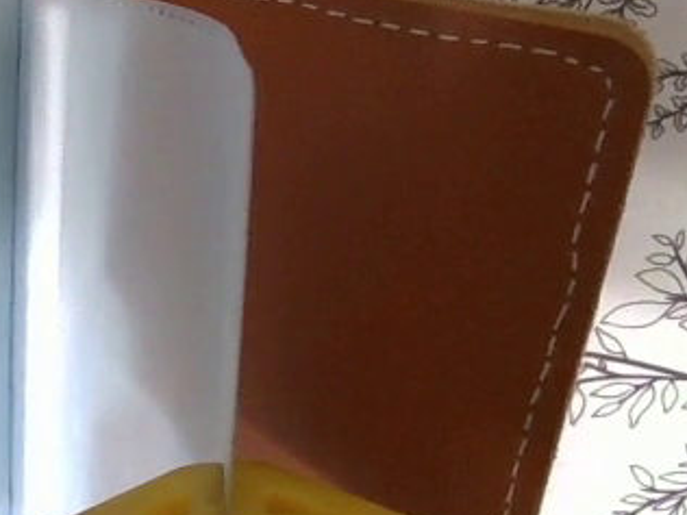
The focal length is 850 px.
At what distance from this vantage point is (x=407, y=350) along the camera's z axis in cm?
12.0

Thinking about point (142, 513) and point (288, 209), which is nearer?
point (142, 513)

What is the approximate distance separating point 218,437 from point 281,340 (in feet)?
0.052

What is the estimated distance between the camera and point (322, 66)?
0.107 meters

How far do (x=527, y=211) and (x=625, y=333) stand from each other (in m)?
0.030

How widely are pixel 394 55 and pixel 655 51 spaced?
0.113 ft

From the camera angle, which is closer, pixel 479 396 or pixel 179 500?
pixel 179 500

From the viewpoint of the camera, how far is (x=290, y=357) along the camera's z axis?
122 millimetres

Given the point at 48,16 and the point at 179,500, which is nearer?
the point at 179,500

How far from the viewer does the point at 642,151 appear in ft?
0.394

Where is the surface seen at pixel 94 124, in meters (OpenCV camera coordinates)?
(-0.033, -0.018, 0.109)

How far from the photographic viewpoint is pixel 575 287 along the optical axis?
0.117 meters

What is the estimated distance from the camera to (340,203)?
0.371 ft

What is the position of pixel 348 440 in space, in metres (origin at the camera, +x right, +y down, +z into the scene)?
(0.000, 0.026, 0.126)

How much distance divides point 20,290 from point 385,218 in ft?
0.173

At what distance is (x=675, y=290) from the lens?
0.129 m

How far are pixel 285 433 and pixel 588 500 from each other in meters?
0.050

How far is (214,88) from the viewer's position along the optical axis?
107 mm

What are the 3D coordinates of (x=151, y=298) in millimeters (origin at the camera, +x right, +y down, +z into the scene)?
(-27, 6, 116)

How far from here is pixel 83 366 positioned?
0.395 feet

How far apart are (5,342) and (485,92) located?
0.076 metres
